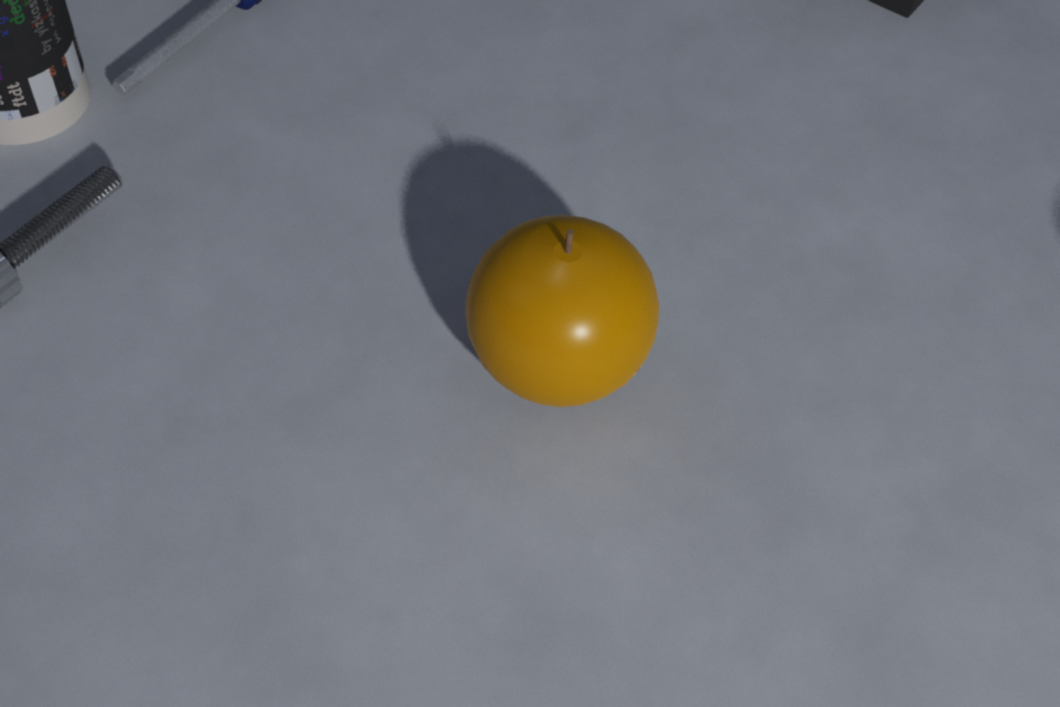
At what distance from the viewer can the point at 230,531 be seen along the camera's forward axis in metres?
0.472

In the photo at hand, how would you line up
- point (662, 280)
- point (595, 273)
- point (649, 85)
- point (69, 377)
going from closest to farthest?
point (595, 273) < point (69, 377) < point (662, 280) < point (649, 85)

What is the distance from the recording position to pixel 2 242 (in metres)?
0.526

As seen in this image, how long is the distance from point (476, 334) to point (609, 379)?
51mm

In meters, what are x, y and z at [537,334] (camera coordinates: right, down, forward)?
(0.003, -0.007, 0.464)

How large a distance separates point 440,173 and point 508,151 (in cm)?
3.4

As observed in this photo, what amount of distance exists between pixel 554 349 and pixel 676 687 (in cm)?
12.3

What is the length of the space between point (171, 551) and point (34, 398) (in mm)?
91

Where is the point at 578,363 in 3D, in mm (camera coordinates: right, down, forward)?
(17, 4, 468)

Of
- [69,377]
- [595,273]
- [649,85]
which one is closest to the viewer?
[595,273]

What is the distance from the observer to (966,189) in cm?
59.5

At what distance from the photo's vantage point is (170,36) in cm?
61.4

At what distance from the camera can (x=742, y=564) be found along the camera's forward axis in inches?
18.62

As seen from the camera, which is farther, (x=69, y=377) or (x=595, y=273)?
(x=69, y=377)

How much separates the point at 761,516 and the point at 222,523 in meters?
0.197

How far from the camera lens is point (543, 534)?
477 millimetres

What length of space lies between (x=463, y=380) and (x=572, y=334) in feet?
0.232

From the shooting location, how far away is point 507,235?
488 millimetres

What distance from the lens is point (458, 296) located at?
1.783 feet

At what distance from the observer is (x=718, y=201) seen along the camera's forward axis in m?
0.583

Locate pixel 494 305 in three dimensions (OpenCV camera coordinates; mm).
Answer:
(-13, -17, 471)

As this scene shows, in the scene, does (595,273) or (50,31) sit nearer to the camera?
(595,273)
